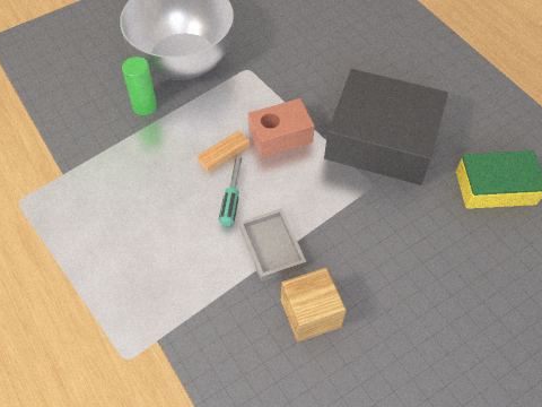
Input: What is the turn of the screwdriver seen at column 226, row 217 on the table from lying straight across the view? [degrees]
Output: 83 deg.
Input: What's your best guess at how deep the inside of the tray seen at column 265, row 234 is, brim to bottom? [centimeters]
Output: 1 cm.
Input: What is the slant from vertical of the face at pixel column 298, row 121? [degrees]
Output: 90 deg.
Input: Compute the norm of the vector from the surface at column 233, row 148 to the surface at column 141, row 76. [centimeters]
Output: 14 cm.
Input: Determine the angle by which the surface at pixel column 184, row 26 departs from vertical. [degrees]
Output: 44 deg.
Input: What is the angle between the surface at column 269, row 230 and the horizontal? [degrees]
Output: 0 deg.
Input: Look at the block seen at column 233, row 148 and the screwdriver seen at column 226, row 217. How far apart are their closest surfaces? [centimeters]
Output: 1 cm.
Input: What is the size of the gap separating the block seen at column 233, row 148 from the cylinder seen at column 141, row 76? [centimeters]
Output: 10 cm.
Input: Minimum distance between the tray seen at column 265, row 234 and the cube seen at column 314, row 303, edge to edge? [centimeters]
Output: 3 cm.
